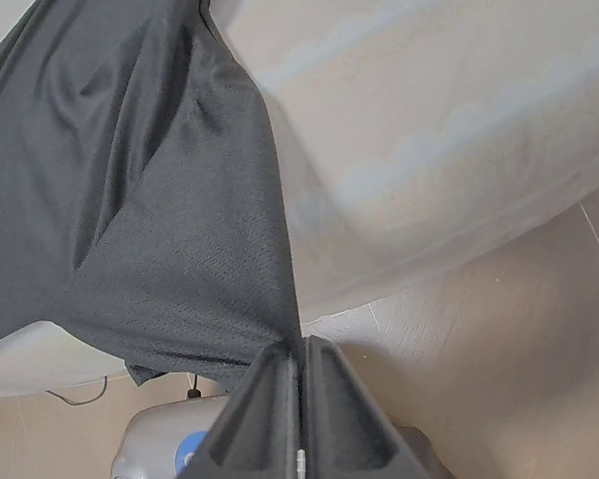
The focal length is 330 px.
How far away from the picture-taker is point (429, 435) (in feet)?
1.634

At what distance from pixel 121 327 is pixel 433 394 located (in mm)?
544

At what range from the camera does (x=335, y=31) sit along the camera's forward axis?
0.157m

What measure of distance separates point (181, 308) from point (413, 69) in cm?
16.2

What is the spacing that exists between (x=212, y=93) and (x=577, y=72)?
0.640 feet

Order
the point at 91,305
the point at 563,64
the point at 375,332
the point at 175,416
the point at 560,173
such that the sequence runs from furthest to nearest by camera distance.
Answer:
the point at 375,332, the point at 175,416, the point at 91,305, the point at 560,173, the point at 563,64

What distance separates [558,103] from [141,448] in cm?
55.0

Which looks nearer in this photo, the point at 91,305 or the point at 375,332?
the point at 91,305

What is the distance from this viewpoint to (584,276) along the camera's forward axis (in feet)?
1.516

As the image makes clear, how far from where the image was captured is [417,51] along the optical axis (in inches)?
5.60

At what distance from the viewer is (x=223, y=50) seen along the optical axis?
0.175 meters

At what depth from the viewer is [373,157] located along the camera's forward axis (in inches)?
5.83

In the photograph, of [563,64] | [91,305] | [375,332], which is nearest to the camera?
[563,64]

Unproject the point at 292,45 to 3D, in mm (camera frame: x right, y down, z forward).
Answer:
(-3, -109, 164)

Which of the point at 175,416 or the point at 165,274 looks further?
the point at 175,416

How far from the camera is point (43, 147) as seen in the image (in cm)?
22.6

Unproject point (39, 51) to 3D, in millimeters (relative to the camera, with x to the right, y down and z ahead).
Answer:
(-292, -195, 259)

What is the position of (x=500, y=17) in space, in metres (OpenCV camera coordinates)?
(0.107, -0.109, 0.128)

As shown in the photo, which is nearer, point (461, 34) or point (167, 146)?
point (461, 34)

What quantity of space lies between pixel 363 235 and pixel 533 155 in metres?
0.094

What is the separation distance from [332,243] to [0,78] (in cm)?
45.6

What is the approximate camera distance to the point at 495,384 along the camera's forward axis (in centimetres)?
48.6

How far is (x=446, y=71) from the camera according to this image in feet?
0.451
